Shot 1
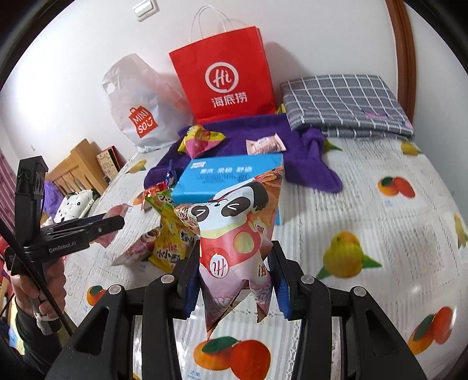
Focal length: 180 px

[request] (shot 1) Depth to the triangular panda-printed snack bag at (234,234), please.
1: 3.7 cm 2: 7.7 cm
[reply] 2
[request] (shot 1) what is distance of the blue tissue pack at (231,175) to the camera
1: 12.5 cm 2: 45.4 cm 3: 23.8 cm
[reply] 3
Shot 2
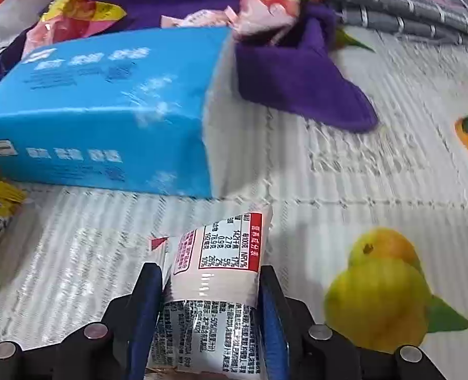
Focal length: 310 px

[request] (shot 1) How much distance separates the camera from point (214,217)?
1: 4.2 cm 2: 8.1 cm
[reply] 2
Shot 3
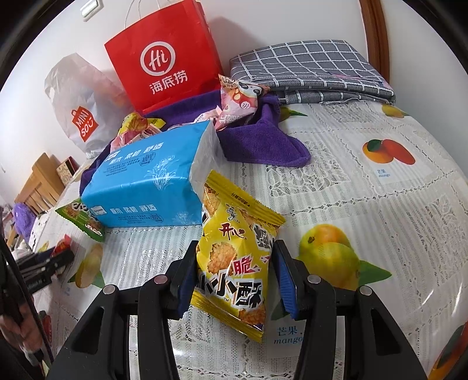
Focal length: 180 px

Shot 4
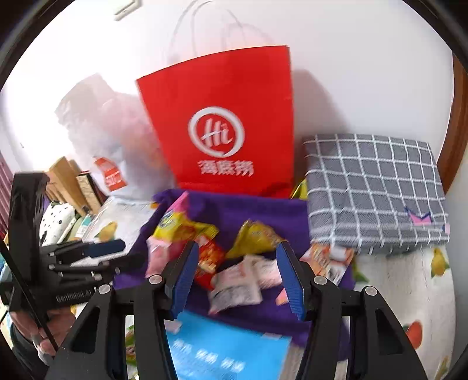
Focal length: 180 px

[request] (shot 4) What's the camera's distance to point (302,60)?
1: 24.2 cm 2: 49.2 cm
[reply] 1
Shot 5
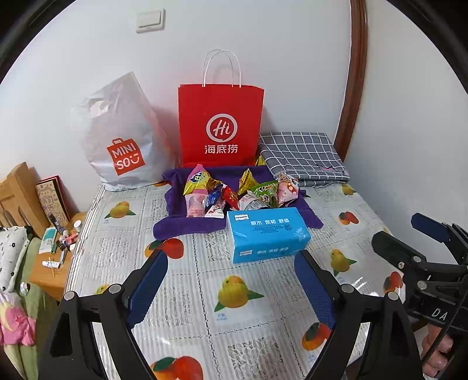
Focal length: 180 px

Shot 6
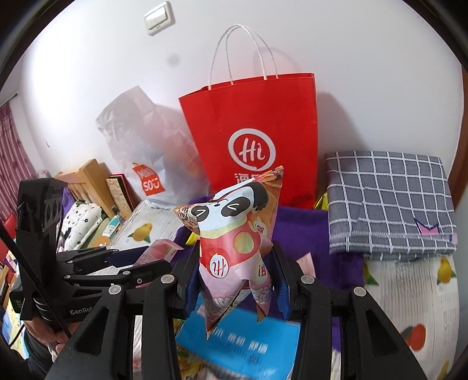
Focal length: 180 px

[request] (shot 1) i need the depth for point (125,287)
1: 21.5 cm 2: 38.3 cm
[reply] 1
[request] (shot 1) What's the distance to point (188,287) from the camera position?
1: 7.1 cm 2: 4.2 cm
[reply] 1
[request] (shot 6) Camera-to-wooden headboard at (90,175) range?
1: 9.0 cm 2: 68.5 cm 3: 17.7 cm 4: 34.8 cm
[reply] 2
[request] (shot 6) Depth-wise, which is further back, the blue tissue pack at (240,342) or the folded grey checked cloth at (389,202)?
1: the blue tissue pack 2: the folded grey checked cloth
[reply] 2
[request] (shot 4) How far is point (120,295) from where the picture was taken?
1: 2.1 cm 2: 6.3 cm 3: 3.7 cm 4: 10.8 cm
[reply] 2
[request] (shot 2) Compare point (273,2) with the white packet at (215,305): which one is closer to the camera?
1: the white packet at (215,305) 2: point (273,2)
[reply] 1
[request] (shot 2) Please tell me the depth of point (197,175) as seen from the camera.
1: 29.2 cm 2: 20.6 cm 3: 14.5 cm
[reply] 3
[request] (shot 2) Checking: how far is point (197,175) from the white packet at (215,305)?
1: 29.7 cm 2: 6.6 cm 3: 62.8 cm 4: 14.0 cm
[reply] 2
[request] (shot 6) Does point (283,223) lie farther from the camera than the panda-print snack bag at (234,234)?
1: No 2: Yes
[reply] 2
